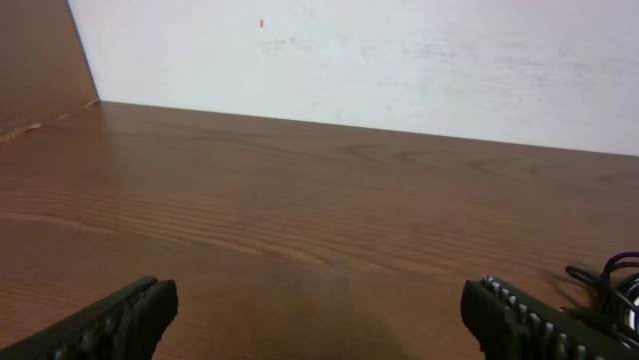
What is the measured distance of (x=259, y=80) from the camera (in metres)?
0.59

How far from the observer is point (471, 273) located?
1.047ft

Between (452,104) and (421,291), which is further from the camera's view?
(452,104)

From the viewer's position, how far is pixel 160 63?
599 mm

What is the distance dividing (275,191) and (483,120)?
400mm

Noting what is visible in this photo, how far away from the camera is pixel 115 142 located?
511 mm

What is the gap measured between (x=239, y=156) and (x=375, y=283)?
28.9 cm

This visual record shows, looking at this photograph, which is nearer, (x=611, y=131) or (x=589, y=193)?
(x=589, y=193)

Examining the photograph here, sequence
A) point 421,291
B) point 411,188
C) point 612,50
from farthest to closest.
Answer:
point 612,50, point 411,188, point 421,291

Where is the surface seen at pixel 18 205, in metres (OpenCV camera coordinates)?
(-0.350, 0.029, 0.370)

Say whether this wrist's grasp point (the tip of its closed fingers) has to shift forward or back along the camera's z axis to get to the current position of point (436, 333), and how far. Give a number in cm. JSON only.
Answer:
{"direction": "forward", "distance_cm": 16.8}

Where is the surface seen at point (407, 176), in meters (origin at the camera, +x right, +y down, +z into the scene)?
(0.124, -0.006, 0.468)

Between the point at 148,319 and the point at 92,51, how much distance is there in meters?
0.71

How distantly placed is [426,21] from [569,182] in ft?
1.07

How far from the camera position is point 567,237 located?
0.37m

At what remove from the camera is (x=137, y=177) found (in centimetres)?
43.0

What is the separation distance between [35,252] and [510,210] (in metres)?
0.53

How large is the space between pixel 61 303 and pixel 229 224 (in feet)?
0.52

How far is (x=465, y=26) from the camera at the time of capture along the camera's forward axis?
1.647 ft

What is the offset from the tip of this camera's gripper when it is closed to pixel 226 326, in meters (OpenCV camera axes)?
(-0.076, 0.083, 0.164)

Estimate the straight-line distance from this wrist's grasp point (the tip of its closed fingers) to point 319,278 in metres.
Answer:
0.22

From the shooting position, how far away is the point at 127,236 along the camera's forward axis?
337mm

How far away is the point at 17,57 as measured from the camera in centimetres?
50.3

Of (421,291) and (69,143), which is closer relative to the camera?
(421,291)

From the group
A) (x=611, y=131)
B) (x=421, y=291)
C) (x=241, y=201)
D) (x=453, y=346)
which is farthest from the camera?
(x=611, y=131)

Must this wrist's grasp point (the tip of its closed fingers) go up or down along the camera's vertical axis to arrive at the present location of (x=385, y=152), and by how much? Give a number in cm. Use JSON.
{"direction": "up", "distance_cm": 7.9}

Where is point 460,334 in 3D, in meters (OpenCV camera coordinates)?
(0.114, 0.126, 0.264)
